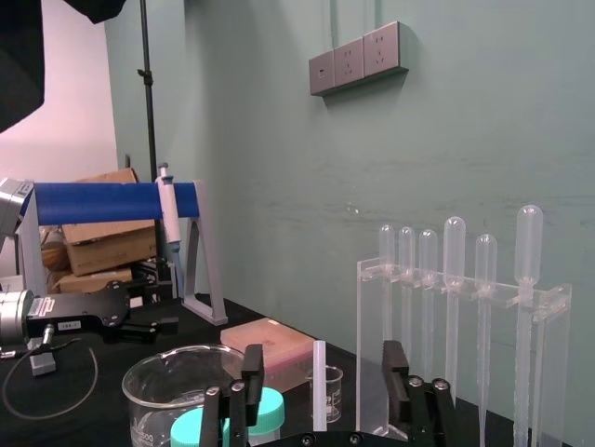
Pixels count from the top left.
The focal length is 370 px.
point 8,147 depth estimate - 2.07 m
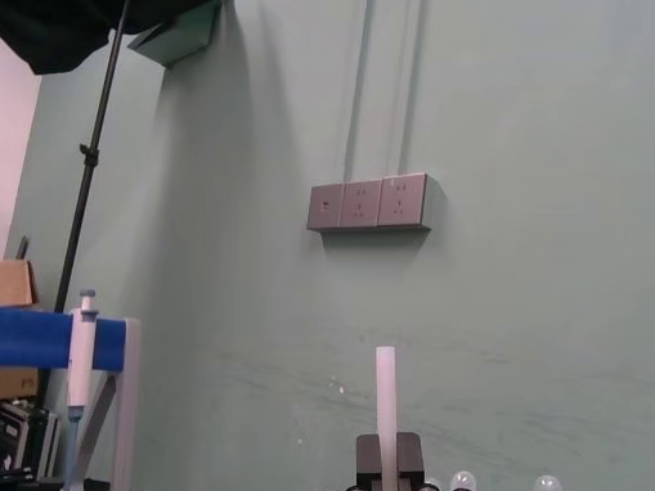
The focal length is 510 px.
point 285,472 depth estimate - 0.94 m
